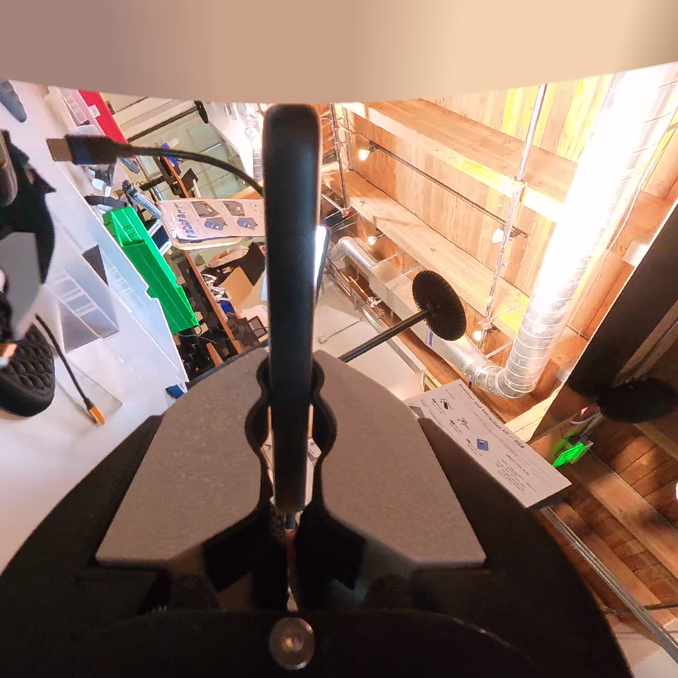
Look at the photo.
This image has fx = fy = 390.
The spot at x=634, y=408 sits deeper in the scene than the spot at x=106, y=509, by two hundred sixty-six centimetres.
From the viewpoint, the spot at x=11, y=484 is farther than the spot at x=146, y=553 by approximately nineteen centimetres.
The distance between the lens and the spot at x=535, y=618 is six centimetres.
Seen from the camera, the spot at x=462, y=363 lies at a depth of three hundred ninety centimetres.
The depth at the spot at x=651, y=534 is three hundred sixty-one centimetres.
Measured in 3D, the distance from the spot at x=462, y=363 to the spot at x=146, y=553 is four hundred three centimetres.
